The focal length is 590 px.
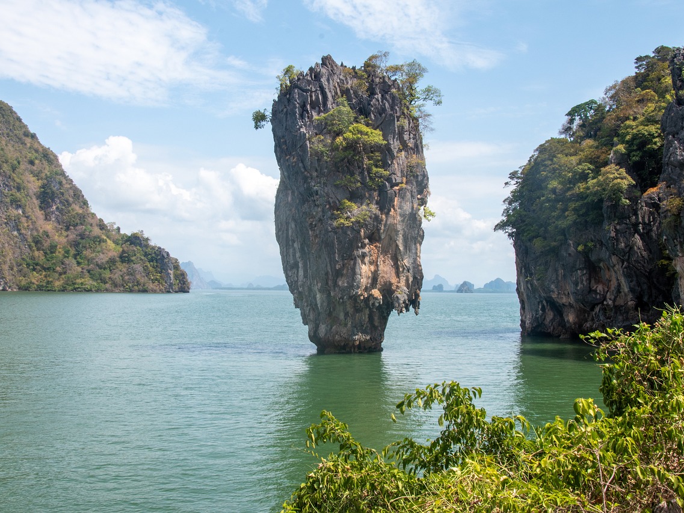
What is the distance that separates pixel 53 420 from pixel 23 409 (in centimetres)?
189

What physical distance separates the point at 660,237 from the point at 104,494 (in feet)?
94.7

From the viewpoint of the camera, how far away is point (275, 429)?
17.8 m

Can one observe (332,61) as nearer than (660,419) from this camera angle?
No

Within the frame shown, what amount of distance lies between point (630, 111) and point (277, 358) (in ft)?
85.0

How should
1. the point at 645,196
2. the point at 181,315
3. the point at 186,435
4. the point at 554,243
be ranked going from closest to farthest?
1. the point at 186,435
2. the point at 645,196
3. the point at 554,243
4. the point at 181,315

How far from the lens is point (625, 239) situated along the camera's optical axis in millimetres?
31821

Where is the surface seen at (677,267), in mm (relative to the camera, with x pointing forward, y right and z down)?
(27101, 15496, 498)

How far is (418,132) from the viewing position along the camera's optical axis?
35.8 m

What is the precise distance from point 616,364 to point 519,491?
3.74 m

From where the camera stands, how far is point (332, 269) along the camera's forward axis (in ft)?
106

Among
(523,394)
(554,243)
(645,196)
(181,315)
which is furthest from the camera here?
(181,315)

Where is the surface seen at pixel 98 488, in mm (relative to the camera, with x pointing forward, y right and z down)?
(12830, -5272, 5036)

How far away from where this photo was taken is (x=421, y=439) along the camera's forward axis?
16265 millimetres

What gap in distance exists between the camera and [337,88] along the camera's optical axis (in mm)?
33377

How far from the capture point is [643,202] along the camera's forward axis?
101 feet

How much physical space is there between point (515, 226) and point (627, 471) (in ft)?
125

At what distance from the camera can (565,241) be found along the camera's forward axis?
1502 inches

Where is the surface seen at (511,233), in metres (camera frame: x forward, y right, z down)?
(46.46, 13.35, -1.86)

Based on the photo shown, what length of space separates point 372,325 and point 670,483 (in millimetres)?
27490

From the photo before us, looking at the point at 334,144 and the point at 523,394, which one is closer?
the point at 523,394

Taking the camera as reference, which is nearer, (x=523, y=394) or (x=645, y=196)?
(x=523, y=394)

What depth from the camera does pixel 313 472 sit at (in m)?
7.21
